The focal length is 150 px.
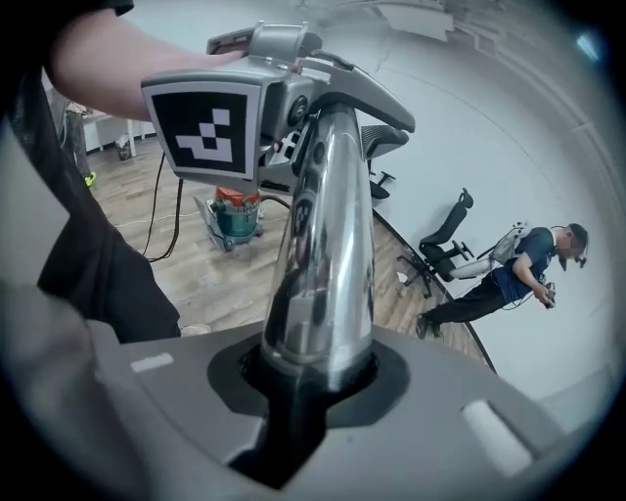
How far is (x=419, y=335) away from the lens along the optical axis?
1.091 metres

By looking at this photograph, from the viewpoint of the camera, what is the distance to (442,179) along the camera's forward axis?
54.86 inches

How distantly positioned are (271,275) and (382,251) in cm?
136.7

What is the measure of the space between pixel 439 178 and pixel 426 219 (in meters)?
0.564

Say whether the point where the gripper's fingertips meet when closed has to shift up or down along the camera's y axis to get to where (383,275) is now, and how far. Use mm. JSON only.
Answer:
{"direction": "down", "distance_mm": 261}

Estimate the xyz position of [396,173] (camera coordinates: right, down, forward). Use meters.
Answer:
(1.204, -1.018, 1.803)

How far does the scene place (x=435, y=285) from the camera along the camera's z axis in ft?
5.791

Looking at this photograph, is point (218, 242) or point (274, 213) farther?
point (274, 213)

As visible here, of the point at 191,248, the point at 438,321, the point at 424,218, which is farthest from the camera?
the point at 424,218

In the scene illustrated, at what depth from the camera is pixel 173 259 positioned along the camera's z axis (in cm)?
76.5

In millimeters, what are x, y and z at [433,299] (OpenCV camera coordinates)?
(1598, 708, 1545)

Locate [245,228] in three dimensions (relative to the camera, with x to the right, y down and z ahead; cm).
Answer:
(-45.2, -11.8, 95.8)

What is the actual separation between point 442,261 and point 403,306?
2.089ft

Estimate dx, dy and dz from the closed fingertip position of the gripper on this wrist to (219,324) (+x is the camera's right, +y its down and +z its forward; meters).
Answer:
(-0.498, 0.381, 0.577)

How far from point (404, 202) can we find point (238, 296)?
2245 mm

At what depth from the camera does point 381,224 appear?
2.171m

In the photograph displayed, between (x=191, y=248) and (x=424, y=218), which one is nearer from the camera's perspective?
(x=191, y=248)

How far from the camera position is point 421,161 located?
1.511 metres

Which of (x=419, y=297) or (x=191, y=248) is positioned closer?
(x=191, y=248)

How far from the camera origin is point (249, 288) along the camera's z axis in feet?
2.910

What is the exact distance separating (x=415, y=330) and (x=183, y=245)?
2095 mm

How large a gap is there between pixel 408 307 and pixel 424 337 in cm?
33.2

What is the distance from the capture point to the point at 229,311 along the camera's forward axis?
0.748m

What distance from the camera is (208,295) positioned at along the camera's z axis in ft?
2.468

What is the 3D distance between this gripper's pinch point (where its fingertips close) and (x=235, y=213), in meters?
0.872

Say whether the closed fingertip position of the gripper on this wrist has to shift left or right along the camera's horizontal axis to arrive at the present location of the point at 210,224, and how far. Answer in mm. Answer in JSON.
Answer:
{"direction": "left", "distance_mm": 496}

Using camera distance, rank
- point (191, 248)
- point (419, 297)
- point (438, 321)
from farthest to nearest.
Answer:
1. point (419, 297)
2. point (438, 321)
3. point (191, 248)
